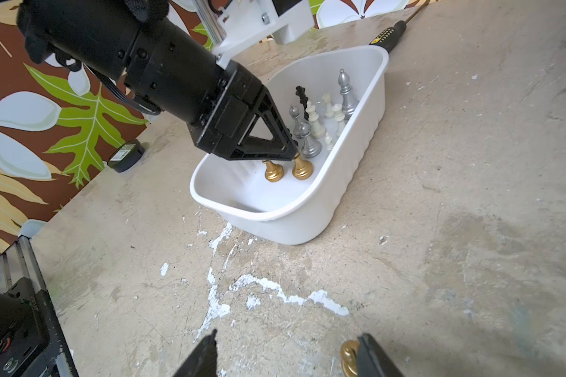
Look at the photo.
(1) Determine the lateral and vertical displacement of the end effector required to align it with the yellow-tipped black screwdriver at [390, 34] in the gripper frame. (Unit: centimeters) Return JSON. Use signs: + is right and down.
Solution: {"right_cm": 15.6, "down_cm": -13.5}
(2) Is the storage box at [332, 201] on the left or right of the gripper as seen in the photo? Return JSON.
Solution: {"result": "right"}
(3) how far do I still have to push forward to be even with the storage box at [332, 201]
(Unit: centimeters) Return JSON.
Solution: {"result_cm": 15.0}
